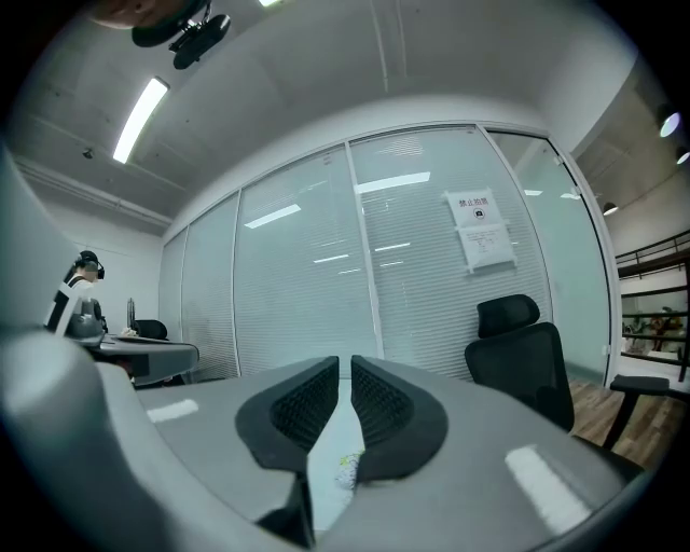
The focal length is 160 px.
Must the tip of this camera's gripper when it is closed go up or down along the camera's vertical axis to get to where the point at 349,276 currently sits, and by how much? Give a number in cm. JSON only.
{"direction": "up", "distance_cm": 4.8}

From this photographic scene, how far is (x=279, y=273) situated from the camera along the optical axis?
1.108m

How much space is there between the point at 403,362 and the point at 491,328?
478mm

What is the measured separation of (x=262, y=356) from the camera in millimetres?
1057

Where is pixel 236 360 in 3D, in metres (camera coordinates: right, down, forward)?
(-0.895, 0.706, 1.122)

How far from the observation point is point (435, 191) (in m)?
0.890

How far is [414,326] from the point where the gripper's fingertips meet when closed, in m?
0.839

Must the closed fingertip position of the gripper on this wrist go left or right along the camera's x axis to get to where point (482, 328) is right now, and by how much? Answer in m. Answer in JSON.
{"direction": "right", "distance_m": 0.655}

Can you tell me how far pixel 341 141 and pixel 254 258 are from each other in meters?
1.196

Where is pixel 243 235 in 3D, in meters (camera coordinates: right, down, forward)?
(-0.901, -0.357, 1.296)

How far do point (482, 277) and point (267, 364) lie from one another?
1.492 metres

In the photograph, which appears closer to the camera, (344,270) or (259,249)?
(344,270)

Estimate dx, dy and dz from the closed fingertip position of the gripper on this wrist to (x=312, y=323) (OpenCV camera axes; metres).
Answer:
(-0.194, 0.248, 0.875)

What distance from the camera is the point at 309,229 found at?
109.1cm

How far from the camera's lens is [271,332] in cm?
106.1

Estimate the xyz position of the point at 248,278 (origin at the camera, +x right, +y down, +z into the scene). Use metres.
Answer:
(-0.766, 0.025, 1.196)

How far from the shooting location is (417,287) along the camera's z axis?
0.848 m

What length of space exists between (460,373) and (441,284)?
51.3 cm

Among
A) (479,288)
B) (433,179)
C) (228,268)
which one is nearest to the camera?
(479,288)

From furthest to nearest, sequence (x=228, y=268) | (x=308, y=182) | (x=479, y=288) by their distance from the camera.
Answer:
(x=228, y=268) > (x=308, y=182) > (x=479, y=288)

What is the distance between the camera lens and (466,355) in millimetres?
590

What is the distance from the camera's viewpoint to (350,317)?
0.919m

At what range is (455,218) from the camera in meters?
0.831

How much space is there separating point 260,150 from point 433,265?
2082mm

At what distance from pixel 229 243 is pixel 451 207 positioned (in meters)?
1.813

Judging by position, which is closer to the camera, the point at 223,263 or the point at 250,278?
the point at 250,278

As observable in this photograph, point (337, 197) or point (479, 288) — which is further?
point (337, 197)
